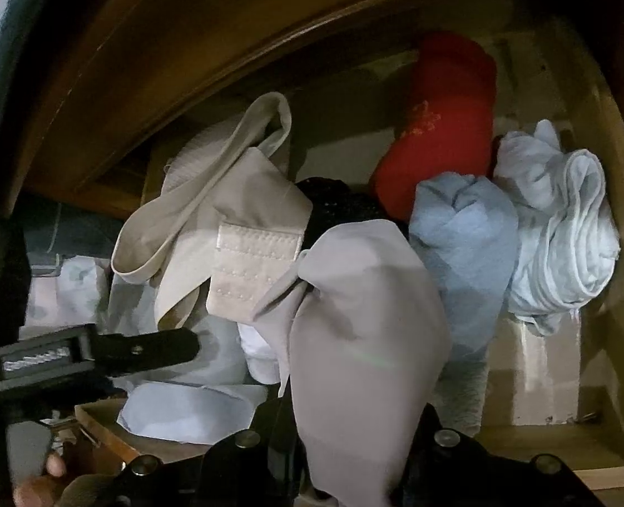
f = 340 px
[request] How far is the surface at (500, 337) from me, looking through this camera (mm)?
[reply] 167 mm
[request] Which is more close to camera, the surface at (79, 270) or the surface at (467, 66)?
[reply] the surface at (467, 66)
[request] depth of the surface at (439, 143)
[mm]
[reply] 159 mm
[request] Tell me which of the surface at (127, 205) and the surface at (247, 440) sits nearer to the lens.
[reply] the surface at (247, 440)
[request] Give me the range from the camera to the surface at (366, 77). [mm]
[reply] 244 mm
